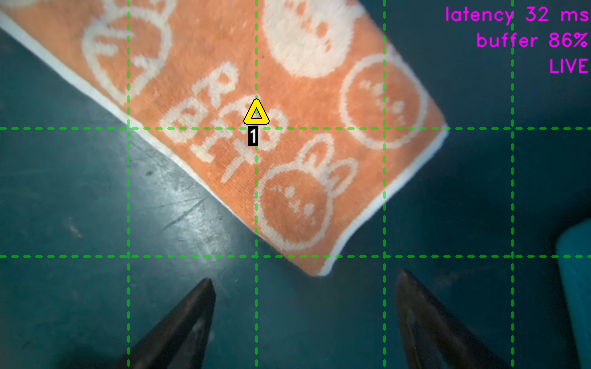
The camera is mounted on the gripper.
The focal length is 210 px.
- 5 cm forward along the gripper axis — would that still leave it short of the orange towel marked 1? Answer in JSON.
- {"answer": true}
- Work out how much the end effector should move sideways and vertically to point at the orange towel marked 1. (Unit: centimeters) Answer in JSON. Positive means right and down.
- {"right_cm": -2.2, "down_cm": -6.3}
